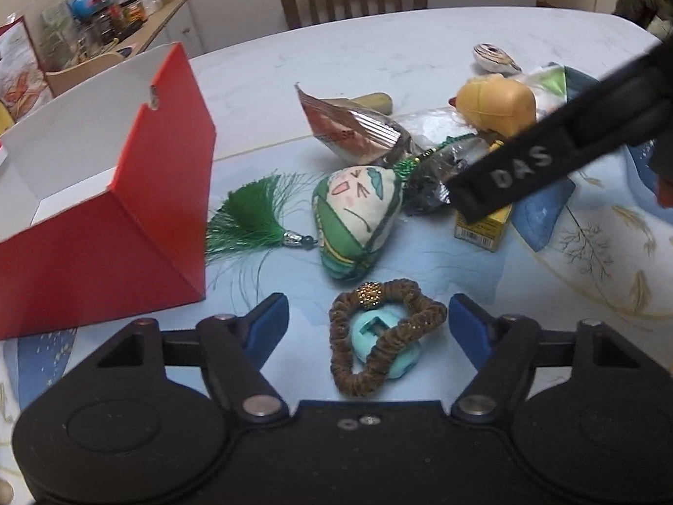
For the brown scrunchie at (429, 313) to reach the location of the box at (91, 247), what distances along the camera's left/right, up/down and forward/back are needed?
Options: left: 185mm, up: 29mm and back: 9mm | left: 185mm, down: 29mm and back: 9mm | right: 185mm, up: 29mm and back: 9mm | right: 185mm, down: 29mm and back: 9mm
left: 185mm, up: 29mm and back: 9mm
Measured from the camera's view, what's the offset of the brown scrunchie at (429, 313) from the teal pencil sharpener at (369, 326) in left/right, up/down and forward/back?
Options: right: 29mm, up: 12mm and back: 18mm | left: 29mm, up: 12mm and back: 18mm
right: 29mm, up: 12mm and back: 18mm
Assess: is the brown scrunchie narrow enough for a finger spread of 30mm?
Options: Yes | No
No
